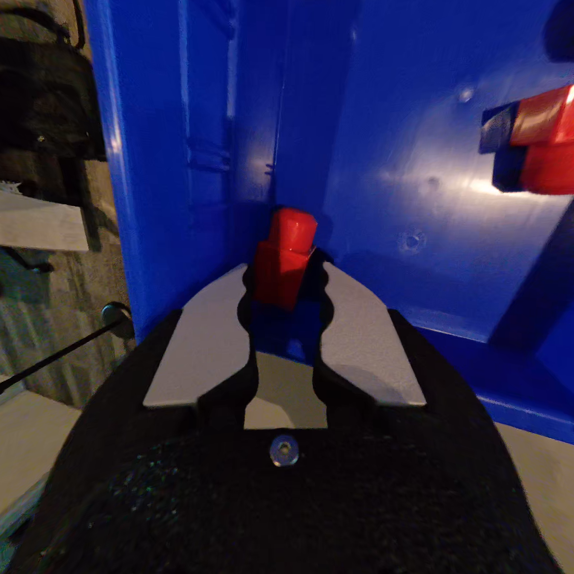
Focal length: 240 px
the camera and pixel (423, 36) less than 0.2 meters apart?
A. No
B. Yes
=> B. Yes
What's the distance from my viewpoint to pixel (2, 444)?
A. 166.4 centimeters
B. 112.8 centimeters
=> A. 166.4 centimeters
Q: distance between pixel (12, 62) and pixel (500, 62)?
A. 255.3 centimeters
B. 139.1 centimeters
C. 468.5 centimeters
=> B. 139.1 centimeters
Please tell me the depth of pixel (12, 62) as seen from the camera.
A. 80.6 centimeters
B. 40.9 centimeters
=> A. 80.6 centimeters
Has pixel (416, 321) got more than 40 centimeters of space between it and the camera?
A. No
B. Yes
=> A. No
